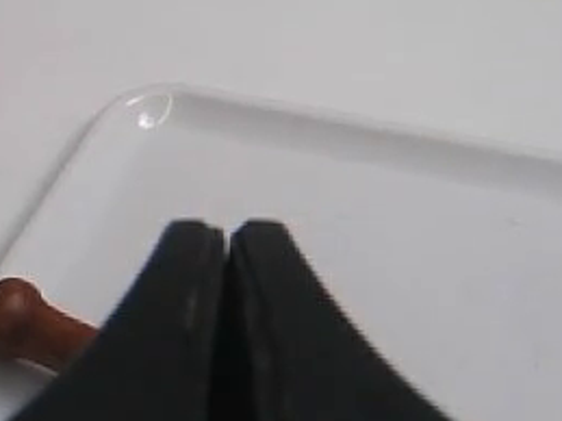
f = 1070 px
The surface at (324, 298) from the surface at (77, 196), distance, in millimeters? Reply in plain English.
From the surface at (324, 298) to the surface at (77, 196) it is 319 mm.
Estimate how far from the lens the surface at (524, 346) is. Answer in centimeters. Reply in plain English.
The depth of the surface at (524, 346) is 37.1 cm.
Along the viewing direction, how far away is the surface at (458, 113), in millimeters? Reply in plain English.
The surface at (458, 113) lies at roughly 473 mm from the camera.
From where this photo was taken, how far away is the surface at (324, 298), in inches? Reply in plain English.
The surface at (324, 298) sits 4.0 in from the camera.
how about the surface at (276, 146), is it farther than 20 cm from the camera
yes
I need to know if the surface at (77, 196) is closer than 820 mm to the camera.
yes
